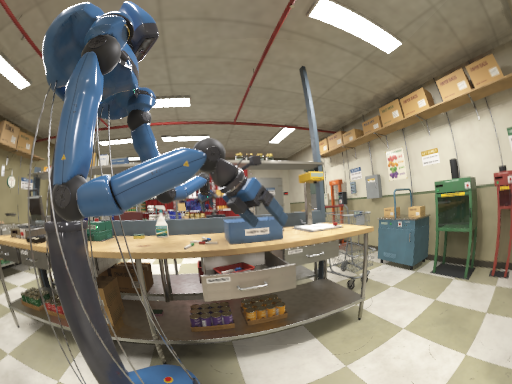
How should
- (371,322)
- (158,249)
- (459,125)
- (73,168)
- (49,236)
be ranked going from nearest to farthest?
(73,168)
(49,236)
(158,249)
(371,322)
(459,125)

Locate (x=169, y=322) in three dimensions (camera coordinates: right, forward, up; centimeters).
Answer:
(-65.2, 114.6, -98.4)

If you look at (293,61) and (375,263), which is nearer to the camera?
(293,61)

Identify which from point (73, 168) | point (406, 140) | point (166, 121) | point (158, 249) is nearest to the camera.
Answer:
point (73, 168)

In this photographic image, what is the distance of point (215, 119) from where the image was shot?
3767mm

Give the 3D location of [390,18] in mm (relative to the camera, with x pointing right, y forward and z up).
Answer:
(1388, 1090, 1790)

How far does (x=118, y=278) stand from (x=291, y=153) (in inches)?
252.23

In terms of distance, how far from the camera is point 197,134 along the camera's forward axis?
449.4cm

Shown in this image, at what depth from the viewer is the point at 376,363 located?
2.469 ft

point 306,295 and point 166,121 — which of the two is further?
point 166,121

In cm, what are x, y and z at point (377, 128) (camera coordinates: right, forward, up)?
(215.7, 288.4, 112.7)

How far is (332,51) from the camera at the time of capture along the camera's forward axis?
6.003 feet

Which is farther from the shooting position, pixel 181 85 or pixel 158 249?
pixel 181 85

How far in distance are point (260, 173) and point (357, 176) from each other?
3.925 m

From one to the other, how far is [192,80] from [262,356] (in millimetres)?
3202

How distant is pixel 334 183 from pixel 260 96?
2.807m

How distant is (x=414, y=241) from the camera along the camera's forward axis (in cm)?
204.3

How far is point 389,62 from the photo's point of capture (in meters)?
1.809

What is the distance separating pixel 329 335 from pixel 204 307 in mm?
1034

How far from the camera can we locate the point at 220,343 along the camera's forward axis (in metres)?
1.228

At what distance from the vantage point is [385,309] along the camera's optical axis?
1.370 m

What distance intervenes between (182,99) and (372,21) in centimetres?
283.4

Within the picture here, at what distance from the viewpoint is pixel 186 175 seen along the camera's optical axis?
366 mm
